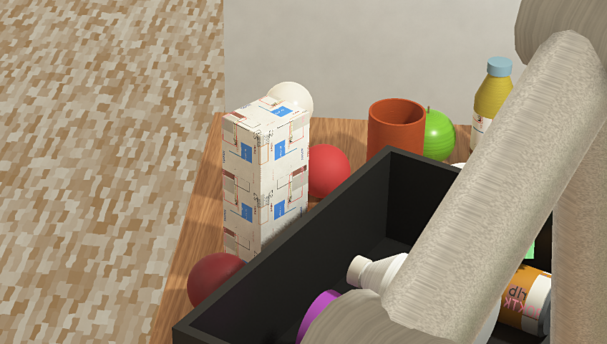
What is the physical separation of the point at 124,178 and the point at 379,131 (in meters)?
1.720

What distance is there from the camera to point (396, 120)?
1.563 meters

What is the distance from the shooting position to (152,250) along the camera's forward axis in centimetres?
286.8

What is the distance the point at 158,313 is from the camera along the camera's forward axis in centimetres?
134.5

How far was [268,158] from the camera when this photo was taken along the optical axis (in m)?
1.308

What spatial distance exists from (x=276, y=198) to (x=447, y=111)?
628mm

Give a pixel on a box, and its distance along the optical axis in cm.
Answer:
(263, 173), 131.3 cm

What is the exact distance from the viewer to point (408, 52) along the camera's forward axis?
186.3 cm

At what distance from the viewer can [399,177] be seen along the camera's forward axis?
1422 millimetres

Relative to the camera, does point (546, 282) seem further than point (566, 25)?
Yes

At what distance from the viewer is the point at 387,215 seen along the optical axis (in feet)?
4.777

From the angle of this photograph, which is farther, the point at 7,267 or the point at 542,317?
the point at 7,267

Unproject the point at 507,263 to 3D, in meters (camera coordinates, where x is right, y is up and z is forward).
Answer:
(0.104, -0.046, 0.636)

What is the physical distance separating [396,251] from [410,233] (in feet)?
0.085

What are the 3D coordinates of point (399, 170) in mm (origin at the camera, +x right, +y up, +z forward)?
(108, 2, 1417)

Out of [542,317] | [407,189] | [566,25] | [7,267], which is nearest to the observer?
[566,25]

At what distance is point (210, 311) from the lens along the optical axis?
116.5cm

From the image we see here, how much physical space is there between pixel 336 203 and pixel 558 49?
672mm
